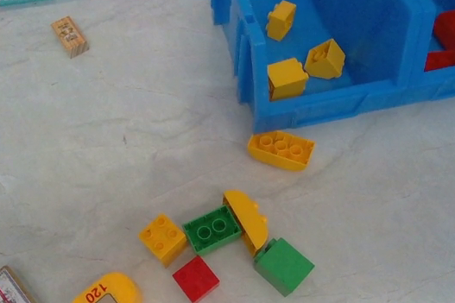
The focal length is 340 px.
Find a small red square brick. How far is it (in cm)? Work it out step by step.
Location: (197, 280)
Edge pixels: (185, 265), (207, 294)
Apparent span = sqrt((207 - 185)^2 + (294 - 265)^2) = 36 px
True span ≈ 3.2 cm
Distance from the camera = focal length * true span / apparent span = 340 * 3.2 / 36 = 30.2 cm
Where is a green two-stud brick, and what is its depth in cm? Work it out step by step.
Location: (211, 230)
Edge pixels: (188, 242), (235, 218)
Apparent span = sqrt((235 - 188)^2 + (242 - 218)^2) = 53 px
True span ≈ 5.0 cm
Distance from the camera = focal length * true span / apparent span = 340 * 5.0 / 53 = 32.1 cm
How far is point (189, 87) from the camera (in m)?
0.418
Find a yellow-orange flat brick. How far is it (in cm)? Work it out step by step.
Location: (281, 149)
Edge pixels: (249, 139), (309, 158)
Apparent span = sqrt((309 - 249)^2 + (158 - 139)^2) = 63 px
True span ≈ 6.5 cm
Distance from the camera = focal length * true span / apparent span = 340 * 6.5 / 63 = 35.1 cm
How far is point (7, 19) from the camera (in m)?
0.492
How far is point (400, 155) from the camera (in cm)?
36.1
